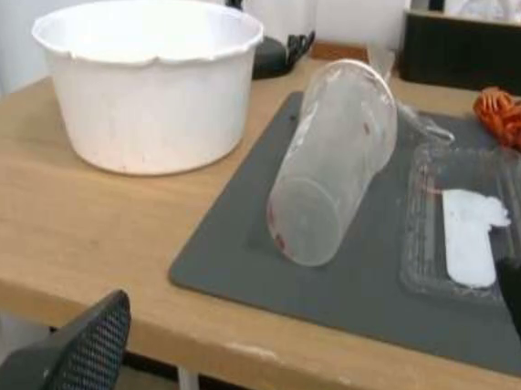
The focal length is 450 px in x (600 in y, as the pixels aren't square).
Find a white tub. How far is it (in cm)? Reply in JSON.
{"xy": [151, 74], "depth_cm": 36.8}
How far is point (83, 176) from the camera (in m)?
0.42
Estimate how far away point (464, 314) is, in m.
0.29
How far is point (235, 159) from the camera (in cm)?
46.6
